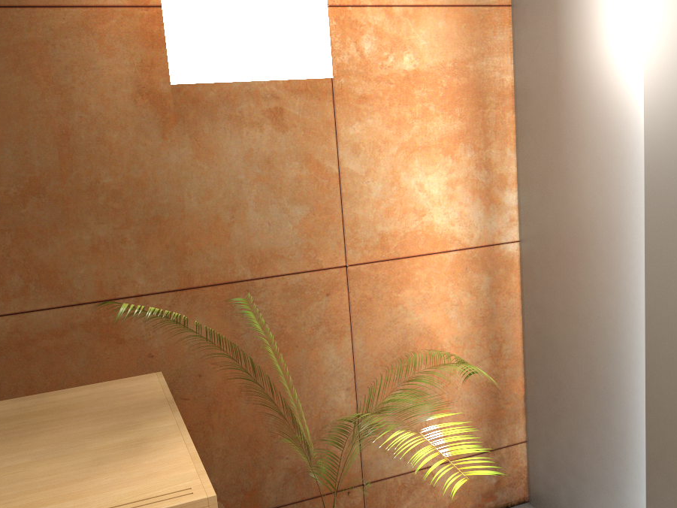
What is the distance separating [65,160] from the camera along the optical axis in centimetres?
219

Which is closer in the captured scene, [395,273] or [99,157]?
[99,157]

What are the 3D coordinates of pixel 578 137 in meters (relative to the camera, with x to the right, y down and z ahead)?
(0.88, -0.43, 2.48)

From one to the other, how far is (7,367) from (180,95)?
3.56 feet

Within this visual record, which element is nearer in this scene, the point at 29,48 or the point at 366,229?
the point at 29,48

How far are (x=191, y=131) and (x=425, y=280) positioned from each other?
110cm

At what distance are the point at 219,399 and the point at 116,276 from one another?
594mm

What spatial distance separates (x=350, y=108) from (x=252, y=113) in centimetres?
39

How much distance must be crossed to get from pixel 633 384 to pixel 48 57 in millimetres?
2273

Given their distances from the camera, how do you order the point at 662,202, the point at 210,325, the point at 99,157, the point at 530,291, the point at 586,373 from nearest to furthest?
the point at 662,202 → the point at 99,157 → the point at 210,325 → the point at 586,373 → the point at 530,291

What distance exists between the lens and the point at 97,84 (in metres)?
2.20

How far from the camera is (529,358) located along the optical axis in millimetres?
2920

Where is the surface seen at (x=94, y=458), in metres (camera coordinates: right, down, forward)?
(-0.63, 0.52, 1.69)

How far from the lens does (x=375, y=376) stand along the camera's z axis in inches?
106

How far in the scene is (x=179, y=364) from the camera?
94.5 inches

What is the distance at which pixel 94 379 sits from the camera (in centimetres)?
230

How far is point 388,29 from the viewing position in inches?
101

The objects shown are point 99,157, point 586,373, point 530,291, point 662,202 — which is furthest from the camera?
point 530,291

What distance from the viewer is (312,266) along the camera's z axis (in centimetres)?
255

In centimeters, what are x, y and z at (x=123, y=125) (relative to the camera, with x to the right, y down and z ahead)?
(-73, -43, 224)

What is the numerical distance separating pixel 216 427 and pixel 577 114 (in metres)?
1.77

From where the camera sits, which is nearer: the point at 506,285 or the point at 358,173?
the point at 358,173

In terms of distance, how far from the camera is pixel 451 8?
265 cm
